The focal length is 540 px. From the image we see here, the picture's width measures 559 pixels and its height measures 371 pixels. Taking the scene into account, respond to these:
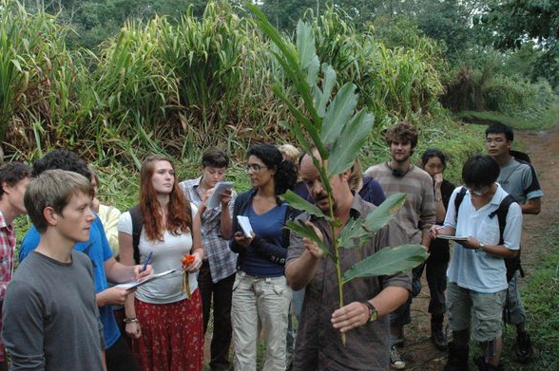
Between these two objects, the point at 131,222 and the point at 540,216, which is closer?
the point at 131,222

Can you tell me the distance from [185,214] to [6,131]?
3.35 m

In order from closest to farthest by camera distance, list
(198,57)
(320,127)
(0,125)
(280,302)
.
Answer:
(320,127) < (280,302) < (0,125) < (198,57)

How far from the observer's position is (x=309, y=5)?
91.0 ft

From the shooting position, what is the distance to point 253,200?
145 inches

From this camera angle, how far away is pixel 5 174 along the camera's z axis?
2560 mm

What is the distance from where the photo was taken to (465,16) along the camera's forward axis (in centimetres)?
2032

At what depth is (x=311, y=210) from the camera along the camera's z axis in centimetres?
188

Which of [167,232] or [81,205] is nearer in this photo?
[81,205]

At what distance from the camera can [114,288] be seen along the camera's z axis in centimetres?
250

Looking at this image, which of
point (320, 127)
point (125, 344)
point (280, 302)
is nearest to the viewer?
point (320, 127)

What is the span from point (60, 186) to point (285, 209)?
1.77 m

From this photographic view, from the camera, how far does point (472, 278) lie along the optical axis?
3553 millimetres

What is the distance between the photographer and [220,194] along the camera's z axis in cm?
360

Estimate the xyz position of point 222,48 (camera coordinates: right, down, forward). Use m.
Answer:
(-0.70, -1.70, 6.78)

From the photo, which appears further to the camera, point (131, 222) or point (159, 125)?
point (159, 125)

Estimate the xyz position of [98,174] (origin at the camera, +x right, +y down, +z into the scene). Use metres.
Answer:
(-1.97, -0.12, 5.88)

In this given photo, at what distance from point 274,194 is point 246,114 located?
3915 millimetres

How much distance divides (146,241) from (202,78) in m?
3.94

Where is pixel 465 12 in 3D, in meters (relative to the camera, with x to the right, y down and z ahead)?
(6.91, -6.44, 20.45)

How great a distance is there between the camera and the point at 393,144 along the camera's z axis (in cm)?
409

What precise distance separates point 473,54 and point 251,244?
1877 centimetres

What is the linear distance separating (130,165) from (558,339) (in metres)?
4.64
